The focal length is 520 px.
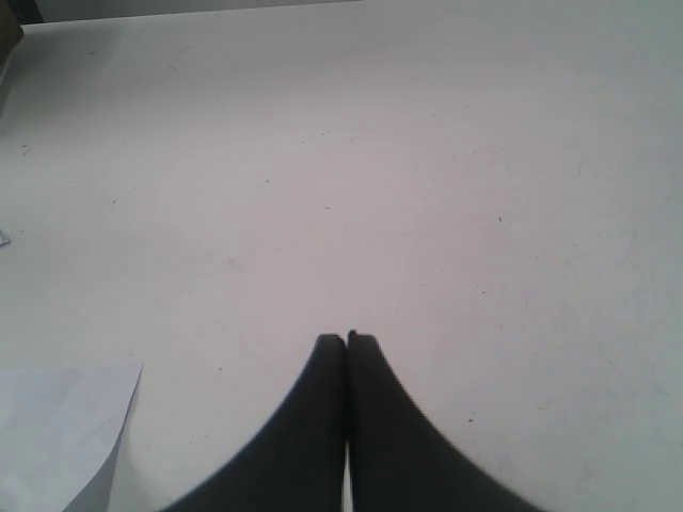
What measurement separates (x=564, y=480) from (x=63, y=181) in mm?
370

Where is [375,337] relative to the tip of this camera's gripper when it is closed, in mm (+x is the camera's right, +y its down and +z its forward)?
(17, 23, 155)

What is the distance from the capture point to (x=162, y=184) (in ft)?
1.259

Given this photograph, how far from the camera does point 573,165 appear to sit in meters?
0.381

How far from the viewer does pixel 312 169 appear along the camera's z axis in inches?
15.40

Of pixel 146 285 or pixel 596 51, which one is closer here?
pixel 146 285

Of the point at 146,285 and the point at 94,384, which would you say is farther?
the point at 146,285

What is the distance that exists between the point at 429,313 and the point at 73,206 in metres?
0.256

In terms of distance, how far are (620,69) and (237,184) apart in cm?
37.0

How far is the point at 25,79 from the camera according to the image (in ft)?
1.730

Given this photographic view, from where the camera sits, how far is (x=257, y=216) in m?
0.353

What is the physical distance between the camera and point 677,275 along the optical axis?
298mm

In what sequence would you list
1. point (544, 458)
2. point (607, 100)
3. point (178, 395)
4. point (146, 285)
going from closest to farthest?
point (544, 458), point (178, 395), point (146, 285), point (607, 100)

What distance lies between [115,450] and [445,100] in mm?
365

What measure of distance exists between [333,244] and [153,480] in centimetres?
16.1

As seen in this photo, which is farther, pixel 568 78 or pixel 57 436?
pixel 568 78

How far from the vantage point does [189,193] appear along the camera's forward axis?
0.374m

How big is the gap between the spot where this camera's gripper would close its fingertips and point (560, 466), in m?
0.152

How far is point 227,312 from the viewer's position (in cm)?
29.3

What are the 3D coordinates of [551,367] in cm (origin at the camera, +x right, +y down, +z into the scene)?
(10.3, 6.6, 25.8)

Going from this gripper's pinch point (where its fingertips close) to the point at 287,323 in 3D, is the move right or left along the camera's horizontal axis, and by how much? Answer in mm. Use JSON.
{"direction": "left", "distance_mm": 30}

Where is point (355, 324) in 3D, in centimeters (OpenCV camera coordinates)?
(0.9, 5.0, 28.2)

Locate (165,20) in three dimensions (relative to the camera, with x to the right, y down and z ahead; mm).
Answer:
(-209, -255, 638)

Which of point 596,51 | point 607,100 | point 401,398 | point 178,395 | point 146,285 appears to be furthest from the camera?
point 596,51

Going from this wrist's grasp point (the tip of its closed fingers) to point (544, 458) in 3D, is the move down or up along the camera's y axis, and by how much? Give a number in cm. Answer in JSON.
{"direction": "down", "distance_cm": 6.4}

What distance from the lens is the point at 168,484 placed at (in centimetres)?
22.5

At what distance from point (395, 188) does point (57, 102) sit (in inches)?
13.04
